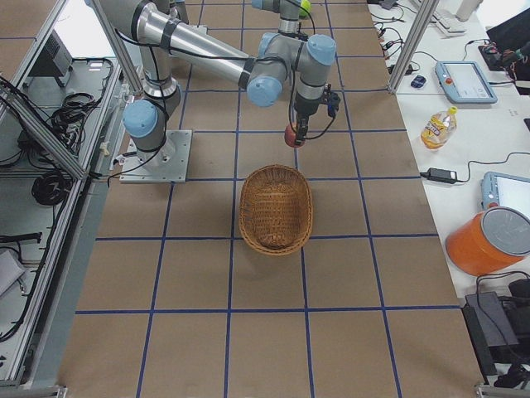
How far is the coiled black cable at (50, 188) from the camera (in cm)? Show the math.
Opposite edges: (31, 188), (70, 188)
Physical size: about 23.4 cm
Size in pixels = 70 - 31 = 39 px
Focal length: about 310 px
Distance = focal length * physical size / size in pixels = 310 * 23.4 / 39 = 186.0 cm
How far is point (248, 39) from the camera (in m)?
1.616
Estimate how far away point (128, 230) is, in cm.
107.4
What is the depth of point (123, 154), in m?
1.219
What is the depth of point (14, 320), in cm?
154.4
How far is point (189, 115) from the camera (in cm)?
134.8
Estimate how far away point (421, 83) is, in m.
1.519
